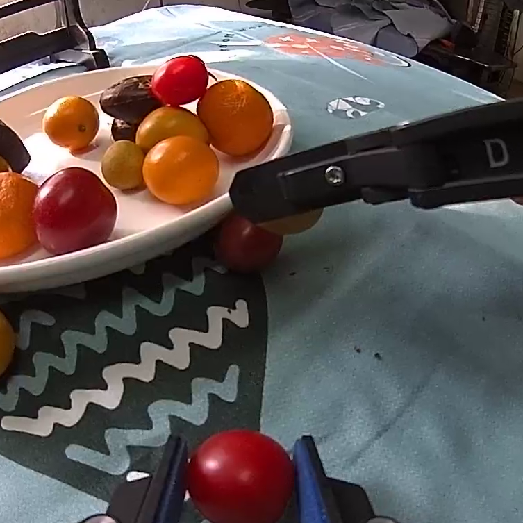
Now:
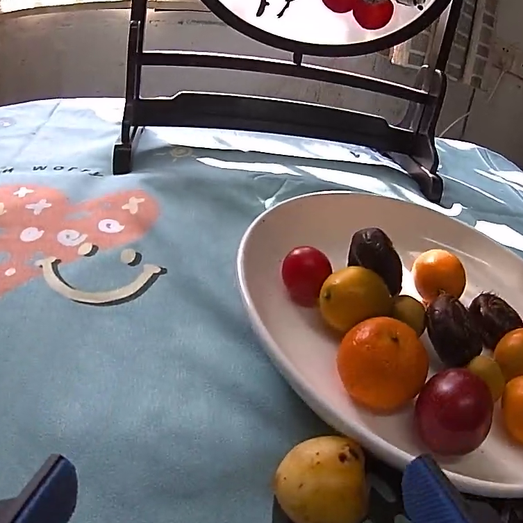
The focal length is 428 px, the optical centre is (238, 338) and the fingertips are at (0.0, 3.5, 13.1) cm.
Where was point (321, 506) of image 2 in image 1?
out of view
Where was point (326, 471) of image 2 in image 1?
out of view
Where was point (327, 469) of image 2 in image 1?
out of view
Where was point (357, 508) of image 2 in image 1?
out of view
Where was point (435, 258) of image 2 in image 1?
[57, 107]
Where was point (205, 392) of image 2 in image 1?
out of view
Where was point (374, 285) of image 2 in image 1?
out of view
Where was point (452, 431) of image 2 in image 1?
[70, 229]
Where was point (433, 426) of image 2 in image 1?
[48, 234]
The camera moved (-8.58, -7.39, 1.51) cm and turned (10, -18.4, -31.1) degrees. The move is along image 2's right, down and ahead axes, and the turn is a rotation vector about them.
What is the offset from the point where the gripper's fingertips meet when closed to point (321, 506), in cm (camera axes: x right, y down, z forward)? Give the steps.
In image 1: out of view, so can't triangulate
Depth ≈ 14.5 cm
Right of the camera ≈ 3.0 cm
Down from the camera ≈ 6.1 cm
Offset = (right, down, depth) - fingertips = (3.0, 6.1, 14.5) - (0.0, 3.5, 13.1) = (3.0, 2.6, 1.4) cm
Between the fingers? no
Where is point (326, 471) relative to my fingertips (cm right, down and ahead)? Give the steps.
In image 1: out of view, so can't triangulate
Depth ≈ 14.8 cm
Right of the camera ≈ 3.2 cm
Down from the camera ≈ 4.8 cm
Offset = (right, down, depth) - fingertips = (3.2, 4.8, 14.8) - (0.0, 3.5, 13.1) = (3.2, 1.3, 1.7) cm
Between the fingers? maybe
